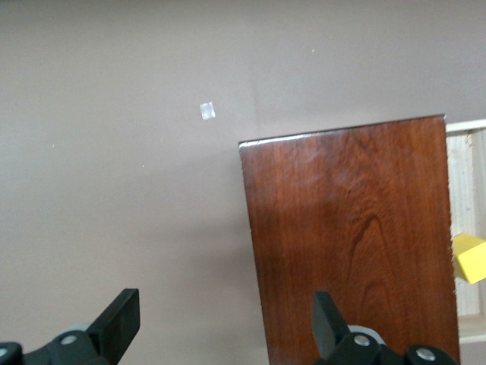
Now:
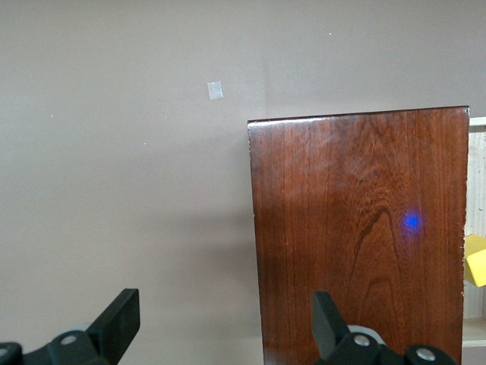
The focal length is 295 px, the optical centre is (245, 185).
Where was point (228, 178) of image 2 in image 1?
[226, 193]
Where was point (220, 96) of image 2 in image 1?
[212, 116]
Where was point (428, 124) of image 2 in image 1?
[408, 134]
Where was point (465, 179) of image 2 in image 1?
[447, 183]
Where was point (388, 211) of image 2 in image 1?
[377, 218]
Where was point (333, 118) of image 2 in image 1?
[318, 134]
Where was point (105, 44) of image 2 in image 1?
[100, 74]
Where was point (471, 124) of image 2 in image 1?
[450, 130]
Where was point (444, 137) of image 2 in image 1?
[424, 145]
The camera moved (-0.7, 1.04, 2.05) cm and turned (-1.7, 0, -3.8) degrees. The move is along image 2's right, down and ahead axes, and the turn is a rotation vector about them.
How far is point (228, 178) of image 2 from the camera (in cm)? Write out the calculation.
In image 1: (226, 193)
Lens distortion: small
With the camera's turn undone = (226, 193) rotated by (1.7, 0, 3.8) degrees = (226, 183)
Disparity in y = 183 − 178 = 5 px, too small to triangulate
Estimated depth ≈ 56.1 cm
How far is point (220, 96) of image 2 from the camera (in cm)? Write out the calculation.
In image 1: (212, 116)
Lens distortion: small
With the camera's turn undone = (212, 116) rotated by (1.7, 0, 3.8) degrees = (217, 105)
Disparity in y = 105 − 96 = 9 px, too small to triangulate
Estimated depth ≈ 54.2 cm
